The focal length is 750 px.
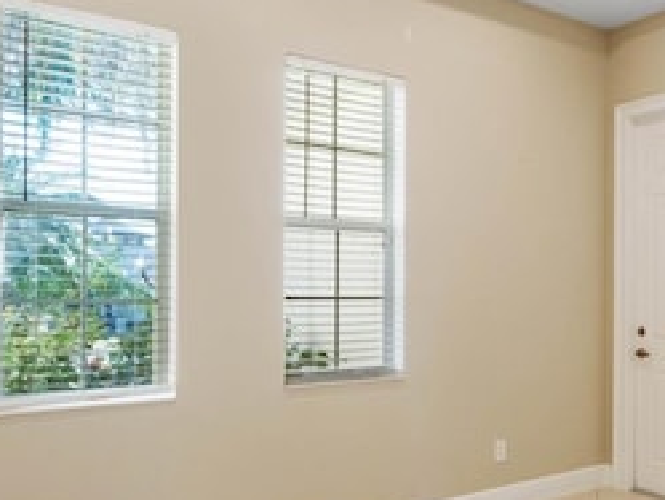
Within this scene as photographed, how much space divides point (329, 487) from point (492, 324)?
122 cm

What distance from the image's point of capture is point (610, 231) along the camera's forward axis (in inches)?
174

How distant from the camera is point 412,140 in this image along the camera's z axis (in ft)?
12.8

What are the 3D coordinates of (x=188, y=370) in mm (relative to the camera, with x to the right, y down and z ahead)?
(-548, 505, 3362)

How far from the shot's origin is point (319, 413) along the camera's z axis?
3.63 meters

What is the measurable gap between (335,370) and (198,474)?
77 centimetres

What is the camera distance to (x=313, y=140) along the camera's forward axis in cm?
374

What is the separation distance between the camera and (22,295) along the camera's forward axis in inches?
126

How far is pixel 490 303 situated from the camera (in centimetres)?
407

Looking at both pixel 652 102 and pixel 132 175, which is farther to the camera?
pixel 652 102

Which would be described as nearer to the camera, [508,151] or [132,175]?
[132,175]

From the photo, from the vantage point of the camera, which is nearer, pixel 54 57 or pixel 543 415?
pixel 54 57

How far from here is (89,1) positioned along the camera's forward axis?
3.28 meters

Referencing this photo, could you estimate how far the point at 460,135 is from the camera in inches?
159

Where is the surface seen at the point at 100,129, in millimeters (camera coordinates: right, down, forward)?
(-842, -459, 3324)

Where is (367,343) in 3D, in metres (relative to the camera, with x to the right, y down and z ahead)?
(0.20, 0.47, 3.87)

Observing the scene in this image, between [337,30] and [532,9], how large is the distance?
127 cm

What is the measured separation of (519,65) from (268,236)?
5.87 feet

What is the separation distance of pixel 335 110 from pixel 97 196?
3.71ft

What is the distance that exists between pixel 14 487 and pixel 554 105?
3.21 m

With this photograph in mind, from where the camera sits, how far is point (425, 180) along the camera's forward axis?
3.92 m
